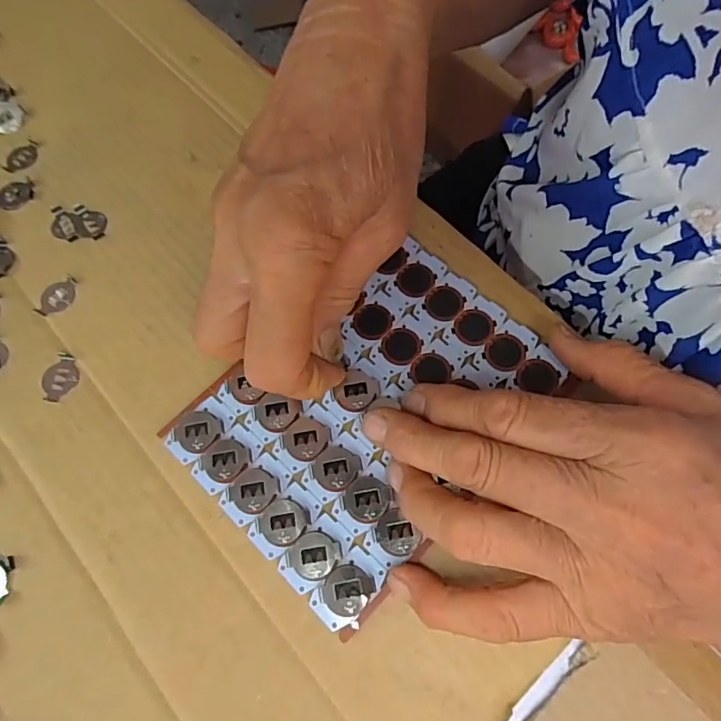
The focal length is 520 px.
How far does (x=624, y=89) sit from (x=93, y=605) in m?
0.294

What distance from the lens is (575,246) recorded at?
0.254 meters

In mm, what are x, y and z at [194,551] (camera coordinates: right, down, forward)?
(-67, 77, 210)

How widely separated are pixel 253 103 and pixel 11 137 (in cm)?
13.5

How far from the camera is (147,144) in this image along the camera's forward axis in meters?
0.286

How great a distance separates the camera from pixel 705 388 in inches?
7.62

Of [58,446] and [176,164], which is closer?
[58,446]

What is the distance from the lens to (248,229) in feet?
0.541

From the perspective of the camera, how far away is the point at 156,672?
193 millimetres

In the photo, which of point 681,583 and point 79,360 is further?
point 79,360

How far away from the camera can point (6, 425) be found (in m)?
0.231

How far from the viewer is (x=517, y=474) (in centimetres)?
17.1

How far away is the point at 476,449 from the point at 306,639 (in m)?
0.099

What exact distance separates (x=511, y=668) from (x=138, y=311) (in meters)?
0.221

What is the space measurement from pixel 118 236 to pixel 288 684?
0.727 feet

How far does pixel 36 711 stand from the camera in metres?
0.191

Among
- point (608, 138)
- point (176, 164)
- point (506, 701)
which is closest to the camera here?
point (506, 701)

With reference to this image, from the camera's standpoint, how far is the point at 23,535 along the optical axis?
0.215m

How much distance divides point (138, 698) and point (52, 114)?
0.300m

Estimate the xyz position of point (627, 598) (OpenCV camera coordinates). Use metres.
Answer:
(0.083, 0.074, 0.161)

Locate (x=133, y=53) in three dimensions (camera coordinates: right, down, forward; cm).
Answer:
(-13.7, -18.5, 31.1)

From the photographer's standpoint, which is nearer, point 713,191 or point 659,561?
point 659,561

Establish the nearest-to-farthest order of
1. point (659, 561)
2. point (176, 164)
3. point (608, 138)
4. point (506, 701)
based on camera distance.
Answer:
1. point (659, 561)
2. point (506, 701)
3. point (608, 138)
4. point (176, 164)
